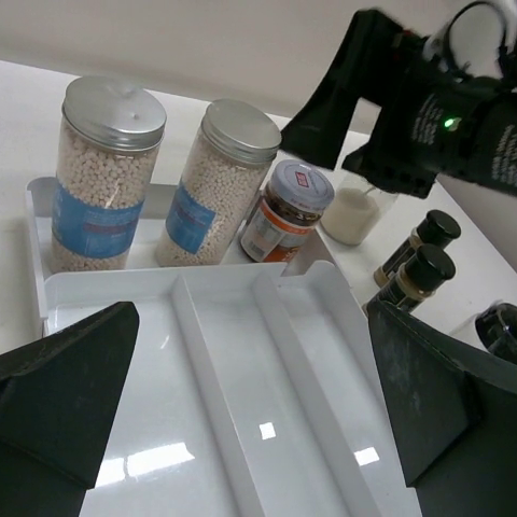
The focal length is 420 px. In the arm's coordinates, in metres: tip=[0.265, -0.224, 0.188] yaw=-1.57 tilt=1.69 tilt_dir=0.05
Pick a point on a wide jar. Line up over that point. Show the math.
Wide jar: at (292, 204)
Going straight down, the gripper lands at: (140, 479)
Gap right in the picture ≈ 0.069 m
Gap up in the picture ≈ 0.209 m
Picture right, in the arm's axes = (cos(yaw), sin(yaw)) = (cos(-1.57), sin(-1.57)) = (0.001, -1.000)
Picture up, in the arm's axes = (-sin(yaw), cos(yaw)) = (1.000, 0.001)
Move = gap right · picture right + gap up · picture up = 0.069 · (0.001, -1.000) + 0.209 · (1.000, 0.001) = (0.209, -0.069) m
Target = tip + move = (0.265, -0.224) + (0.209, -0.069) = (0.474, -0.293) m
Length of the move = √(0.209² + (-0.069)²) = 0.220 m
Lined up to begin with (within 0.02 m)? 0.220 ≥ 0.02, so no
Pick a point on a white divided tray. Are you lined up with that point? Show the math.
White divided tray: at (252, 415)
Going straight down, the gripper lands at: (140, 479)
Gap right in the picture ≈ 0.073 m
Gap up in the picture ≈ 0.056 m
Picture right, in the arm's axes = (cos(yaw), sin(yaw)) = (cos(-1.57), sin(-1.57)) = (0.001, -1.000)
Picture up, in the arm's axes = (-sin(yaw), cos(yaw)) = (1.000, 0.001)
Move = gap right · picture right + gap up · picture up = 0.073 · (0.001, -1.000) + 0.056 · (1.000, 0.001) = (0.056, -0.073) m
Target = tip + move = (0.265, -0.224) + (0.056, -0.073) = (0.321, -0.297) m
Length of the move = √(0.056² + (-0.073)²) = 0.092 m
Lined up (within 0.02 m)? 0.092 ≥ 0.02, so no
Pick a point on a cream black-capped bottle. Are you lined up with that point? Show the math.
Cream black-capped bottle: at (438, 228)
Going straight down, the gripper lands at: (140, 479)
Gap right in the picture ≈ 0.230 m
Gap up in the picture ≈ 0.240 m
Picture right, in the arm's axes = (cos(yaw), sin(yaw)) = (cos(-1.57), sin(-1.57)) = (0.001, -1.000)
Picture up, in the arm's axes = (-sin(yaw), cos(yaw)) = (1.000, 0.001)
Move = gap right · picture right + gap up · picture up = 0.230 · (0.001, -1.000) + 0.240 · (1.000, 0.001) = (0.240, -0.230) m
Target = tip + move = (0.265, -0.224) + (0.240, -0.230) = (0.505, -0.454) m
Length of the move = √(0.240² + (-0.230)²) = 0.332 m
Lined up (within 0.02 m)? 0.332 ≥ 0.02, so no
